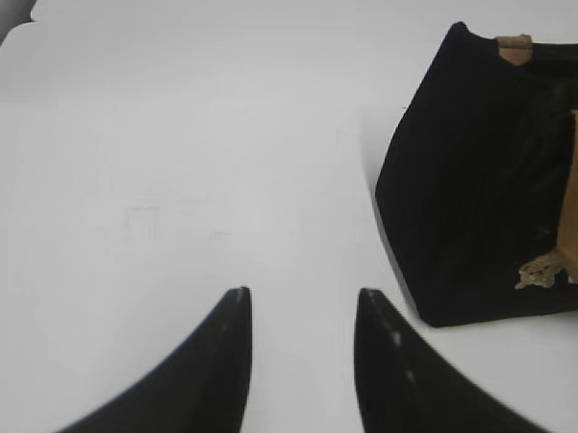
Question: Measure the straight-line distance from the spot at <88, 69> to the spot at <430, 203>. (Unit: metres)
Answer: 0.513 m

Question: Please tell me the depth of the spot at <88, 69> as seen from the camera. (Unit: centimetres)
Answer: 65.1 cm

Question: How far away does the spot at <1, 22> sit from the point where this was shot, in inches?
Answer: 28.9 in

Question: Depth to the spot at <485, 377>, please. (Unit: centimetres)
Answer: 36.8 cm

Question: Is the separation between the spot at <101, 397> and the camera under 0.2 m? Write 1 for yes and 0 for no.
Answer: 0

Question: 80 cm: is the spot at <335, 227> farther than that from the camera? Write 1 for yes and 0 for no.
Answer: 0

